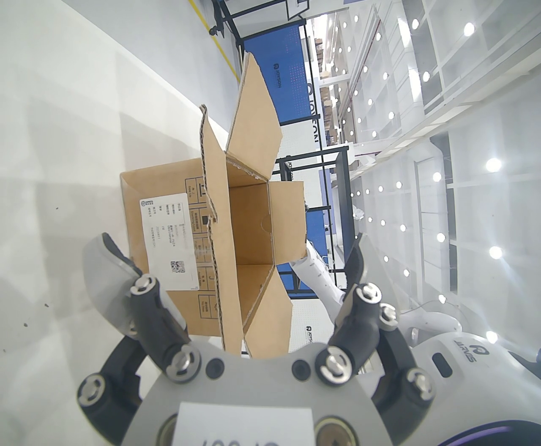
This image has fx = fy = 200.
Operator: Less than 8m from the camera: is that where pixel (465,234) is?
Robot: Yes.
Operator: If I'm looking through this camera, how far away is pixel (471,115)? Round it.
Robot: 3.2m.
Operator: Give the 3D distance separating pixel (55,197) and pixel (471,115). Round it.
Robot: 5.3m.
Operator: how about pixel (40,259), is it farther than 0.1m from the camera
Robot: Yes.
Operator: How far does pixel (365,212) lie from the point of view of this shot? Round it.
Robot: 6.2m.
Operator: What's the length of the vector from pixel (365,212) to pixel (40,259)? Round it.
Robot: 7.0m.
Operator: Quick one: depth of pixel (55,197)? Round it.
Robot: 0.2m.
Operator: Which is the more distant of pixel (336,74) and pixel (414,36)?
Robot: Pixel (336,74).
